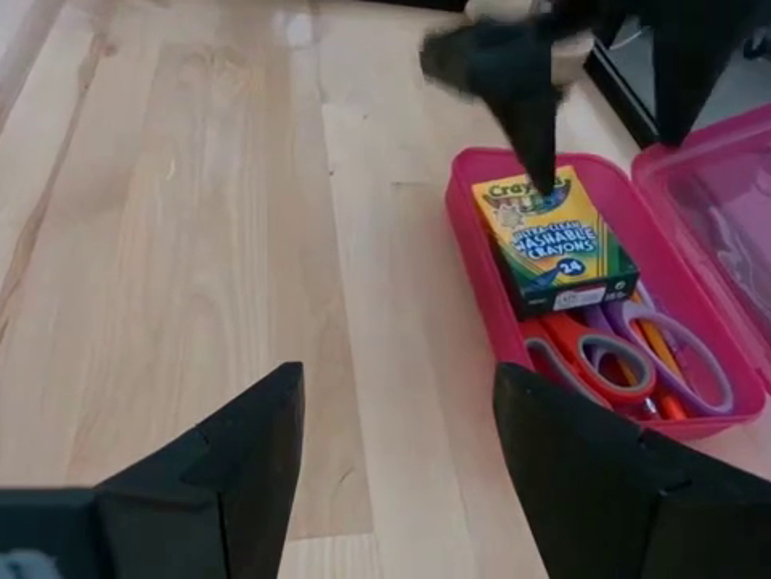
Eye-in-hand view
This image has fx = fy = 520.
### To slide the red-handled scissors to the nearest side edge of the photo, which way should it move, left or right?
right

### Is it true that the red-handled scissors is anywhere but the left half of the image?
yes

